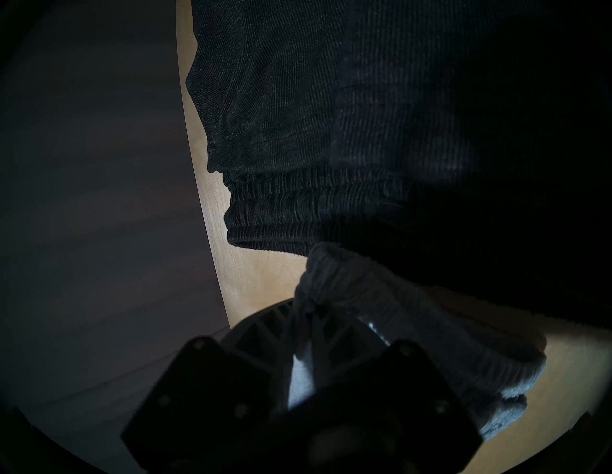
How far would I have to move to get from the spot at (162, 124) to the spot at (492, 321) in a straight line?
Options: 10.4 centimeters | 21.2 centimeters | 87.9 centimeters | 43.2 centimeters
87.9 centimeters
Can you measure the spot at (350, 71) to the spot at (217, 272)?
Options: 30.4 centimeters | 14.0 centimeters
30.4 centimeters
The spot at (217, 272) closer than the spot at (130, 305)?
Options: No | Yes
Yes
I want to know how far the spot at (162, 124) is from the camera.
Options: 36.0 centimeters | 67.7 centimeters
67.7 centimeters
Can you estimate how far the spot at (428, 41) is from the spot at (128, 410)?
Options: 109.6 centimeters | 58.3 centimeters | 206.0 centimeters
109.6 centimeters
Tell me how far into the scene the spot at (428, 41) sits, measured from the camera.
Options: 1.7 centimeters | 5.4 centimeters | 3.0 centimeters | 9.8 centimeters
5.4 centimeters
